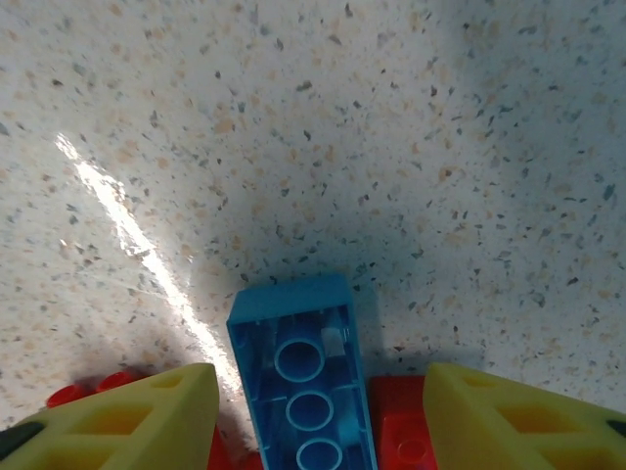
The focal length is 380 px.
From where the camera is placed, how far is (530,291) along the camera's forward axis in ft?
0.403

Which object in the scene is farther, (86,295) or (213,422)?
(86,295)

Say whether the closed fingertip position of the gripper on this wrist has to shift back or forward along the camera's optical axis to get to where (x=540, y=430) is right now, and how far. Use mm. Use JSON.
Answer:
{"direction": "back", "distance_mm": 23}

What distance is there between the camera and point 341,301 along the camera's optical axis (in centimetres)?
9.7

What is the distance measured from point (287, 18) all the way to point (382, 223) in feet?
0.202

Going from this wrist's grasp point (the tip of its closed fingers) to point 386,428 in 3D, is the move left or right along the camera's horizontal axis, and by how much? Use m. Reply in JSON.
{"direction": "right", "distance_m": 0.020}

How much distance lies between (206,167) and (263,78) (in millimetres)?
29

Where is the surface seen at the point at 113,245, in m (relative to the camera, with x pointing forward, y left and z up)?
(0.112, 0.059, -0.002)

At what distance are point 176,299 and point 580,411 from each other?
0.337 feet

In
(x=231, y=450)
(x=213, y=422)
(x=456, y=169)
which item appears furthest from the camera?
(x=231, y=450)

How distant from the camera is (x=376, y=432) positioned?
0.116 meters

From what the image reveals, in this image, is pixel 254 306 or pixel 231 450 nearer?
pixel 254 306

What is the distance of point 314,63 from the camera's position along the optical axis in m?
0.102

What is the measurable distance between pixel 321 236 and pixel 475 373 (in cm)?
5.5

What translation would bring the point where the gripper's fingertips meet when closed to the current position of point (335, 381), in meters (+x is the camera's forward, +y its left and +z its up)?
(0.018, -0.005, -0.007)

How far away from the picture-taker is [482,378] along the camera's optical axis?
7.9 centimetres

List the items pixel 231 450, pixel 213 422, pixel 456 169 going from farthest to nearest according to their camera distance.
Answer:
pixel 231 450, pixel 456 169, pixel 213 422

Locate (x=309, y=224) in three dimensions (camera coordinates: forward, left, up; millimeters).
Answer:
(113, 1, 4)

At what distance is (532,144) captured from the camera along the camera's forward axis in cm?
11.1

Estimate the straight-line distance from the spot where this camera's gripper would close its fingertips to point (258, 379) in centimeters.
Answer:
2.3

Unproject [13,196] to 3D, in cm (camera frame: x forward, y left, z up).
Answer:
(10.7, 8.5, 1.2)

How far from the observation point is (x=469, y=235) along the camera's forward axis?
4.59 inches

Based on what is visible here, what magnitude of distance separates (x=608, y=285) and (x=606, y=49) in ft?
0.236

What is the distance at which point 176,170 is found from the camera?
0.107 metres

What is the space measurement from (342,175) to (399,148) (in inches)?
0.70

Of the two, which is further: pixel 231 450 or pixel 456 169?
pixel 231 450

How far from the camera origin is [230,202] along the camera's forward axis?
0.362 feet
